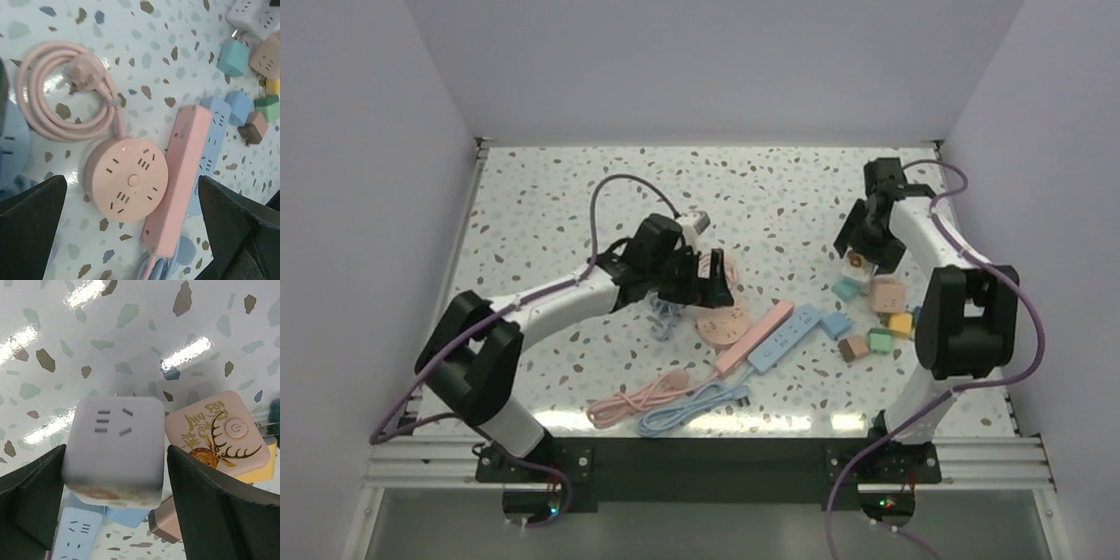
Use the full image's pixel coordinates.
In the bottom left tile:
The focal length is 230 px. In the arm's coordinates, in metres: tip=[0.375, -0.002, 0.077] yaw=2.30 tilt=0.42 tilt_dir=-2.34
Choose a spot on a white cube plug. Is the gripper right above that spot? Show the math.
White cube plug: at (115, 446)
Going straight down, the gripper lands at: (116, 451)
Error right in the picture ≈ 0.000 m
Error up in the picture ≈ 0.013 m
Picture right, in the arm's axes = (cos(yaw), sin(yaw)) = (cos(2.30), sin(2.30)) = (-0.666, 0.746)
Picture up, in the arm's axes = (-sin(yaw), cos(yaw)) = (-0.746, -0.666)
Move = error right · picture right + error up · picture up = 0.000 · (-0.666, 0.746) + 0.013 · (-0.746, -0.666) = (-0.010, -0.009) m
Goal = tip + move = (0.375, -0.002) + (-0.010, -0.009) = (0.365, -0.011) m
Length of the move = √((-0.010)² + (-0.009)²) = 0.013 m
Lined up (within 0.02 m)? 0.013 < 0.02, so yes
